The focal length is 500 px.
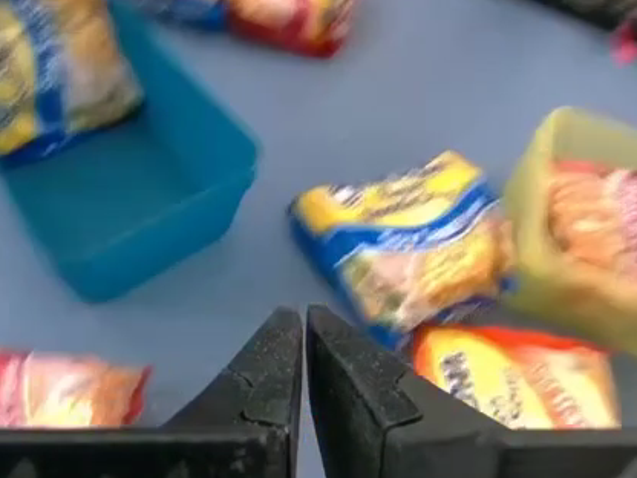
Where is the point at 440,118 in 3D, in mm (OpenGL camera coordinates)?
(96, 96, -412)

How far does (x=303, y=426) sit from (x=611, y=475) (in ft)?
0.77

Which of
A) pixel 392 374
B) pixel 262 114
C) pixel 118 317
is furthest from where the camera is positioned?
pixel 262 114

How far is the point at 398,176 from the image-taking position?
32.2cm

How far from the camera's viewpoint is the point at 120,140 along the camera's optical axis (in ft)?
1.07

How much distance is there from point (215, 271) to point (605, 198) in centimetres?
23.8

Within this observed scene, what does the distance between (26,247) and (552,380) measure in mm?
295

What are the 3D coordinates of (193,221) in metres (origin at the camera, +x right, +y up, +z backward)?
(-0.067, 0.009, -0.257)

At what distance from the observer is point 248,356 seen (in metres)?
0.08

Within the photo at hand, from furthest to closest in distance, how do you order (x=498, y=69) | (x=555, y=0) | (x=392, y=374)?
(x=555, y=0) > (x=498, y=69) > (x=392, y=374)

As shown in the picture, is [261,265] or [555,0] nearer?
[261,265]

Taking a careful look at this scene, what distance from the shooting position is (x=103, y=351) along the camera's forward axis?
0.828 feet

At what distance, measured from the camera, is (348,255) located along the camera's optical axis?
0.28m

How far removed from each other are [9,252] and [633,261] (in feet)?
1.17

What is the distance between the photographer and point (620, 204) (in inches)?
12.41

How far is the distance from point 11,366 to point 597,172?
356 mm

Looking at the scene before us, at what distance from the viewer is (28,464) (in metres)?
0.03

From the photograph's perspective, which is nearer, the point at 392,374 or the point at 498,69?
the point at 392,374

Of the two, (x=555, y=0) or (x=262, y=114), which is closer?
(x=262, y=114)

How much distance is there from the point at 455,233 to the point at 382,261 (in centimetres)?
5.2

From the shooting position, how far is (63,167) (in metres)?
0.30

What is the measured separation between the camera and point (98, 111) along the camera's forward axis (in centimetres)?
31.2

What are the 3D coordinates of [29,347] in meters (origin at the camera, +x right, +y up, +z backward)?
(-0.152, -0.057, -0.244)
